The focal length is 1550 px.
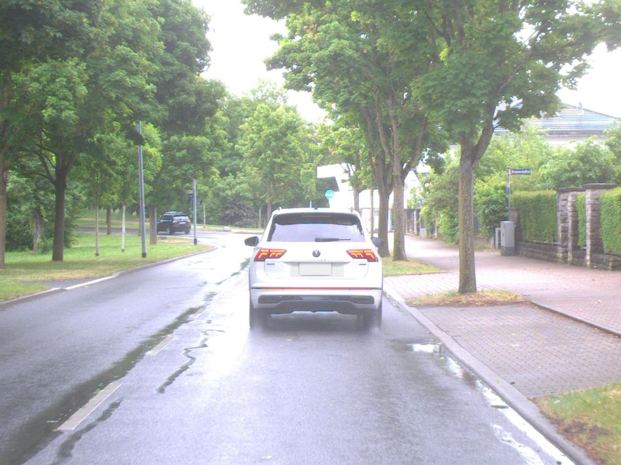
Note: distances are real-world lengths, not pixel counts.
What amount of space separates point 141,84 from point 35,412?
28.4 meters

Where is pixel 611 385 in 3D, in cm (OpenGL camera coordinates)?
(263, -133, -1352)

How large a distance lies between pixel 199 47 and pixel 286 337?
3152 cm

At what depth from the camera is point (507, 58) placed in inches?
1010

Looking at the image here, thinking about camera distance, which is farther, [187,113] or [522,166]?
[522,166]

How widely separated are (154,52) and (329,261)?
78.1 ft

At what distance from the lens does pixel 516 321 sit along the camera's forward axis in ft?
72.0

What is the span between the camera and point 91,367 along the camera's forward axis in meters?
15.7

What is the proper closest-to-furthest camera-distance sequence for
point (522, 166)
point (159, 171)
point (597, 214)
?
point (597, 214)
point (522, 166)
point (159, 171)

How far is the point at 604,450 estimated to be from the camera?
976 centimetres

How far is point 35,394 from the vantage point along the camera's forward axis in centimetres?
1305

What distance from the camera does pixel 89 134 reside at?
45607 mm

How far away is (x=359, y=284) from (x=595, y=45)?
7554 millimetres

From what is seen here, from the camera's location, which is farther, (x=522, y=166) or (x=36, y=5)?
(x=522, y=166)

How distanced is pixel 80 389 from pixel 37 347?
4.26 meters

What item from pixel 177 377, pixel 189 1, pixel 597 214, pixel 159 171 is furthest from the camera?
pixel 159 171

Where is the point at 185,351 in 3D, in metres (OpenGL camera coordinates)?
(-1.42, -1.34, -17.47)

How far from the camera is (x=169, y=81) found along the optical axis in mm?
49408

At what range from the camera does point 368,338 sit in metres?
19.5

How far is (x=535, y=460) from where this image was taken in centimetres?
988

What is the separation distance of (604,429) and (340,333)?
9.46 m

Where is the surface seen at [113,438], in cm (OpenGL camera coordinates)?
(-135, -140, -1054)

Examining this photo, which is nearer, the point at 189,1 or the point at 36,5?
the point at 36,5
